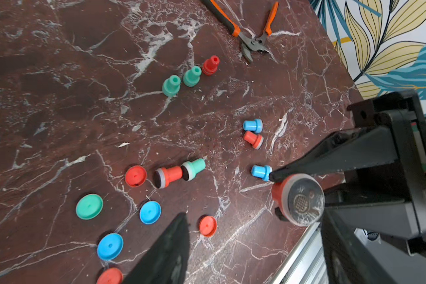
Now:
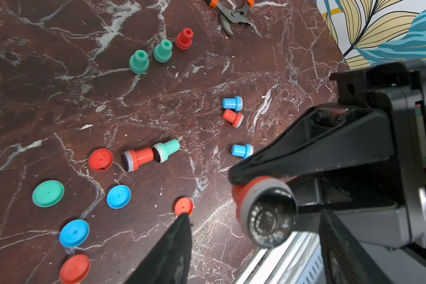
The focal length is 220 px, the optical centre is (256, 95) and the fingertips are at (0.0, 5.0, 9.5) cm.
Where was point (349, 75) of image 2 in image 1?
[362, 104]
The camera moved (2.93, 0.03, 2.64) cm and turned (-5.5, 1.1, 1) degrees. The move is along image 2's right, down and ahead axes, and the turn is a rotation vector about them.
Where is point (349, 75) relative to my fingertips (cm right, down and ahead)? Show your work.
Match in image 1: (362, 104)
Lens distortion: small
With the camera's turn undone = (362, 104) rotated by (5.5, -1.1, -1) degrees = (357, 81)
Parallax in x = 357 − 349 = 8 px, too small to triangulate
Depth by eye ≈ 14.8 cm
Right of the camera = (x − centre x) × depth / focal length = (349 − 256) × 14.8 / 220 = 6.3 cm
Down from the camera = (y − centre y) × depth / focal length = (75 − 95) × 14.8 / 220 = -1.3 cm
Offset = (right, down, depth) − fingertips = (6.3, -1.3, 14.8) − (0.0, 5.0, 9.5) = (6.3, -6.3, 5.3) cm
Between the fingers? no
